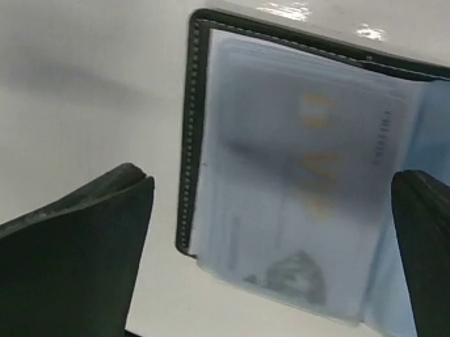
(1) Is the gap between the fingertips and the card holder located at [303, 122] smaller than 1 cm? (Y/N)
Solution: N
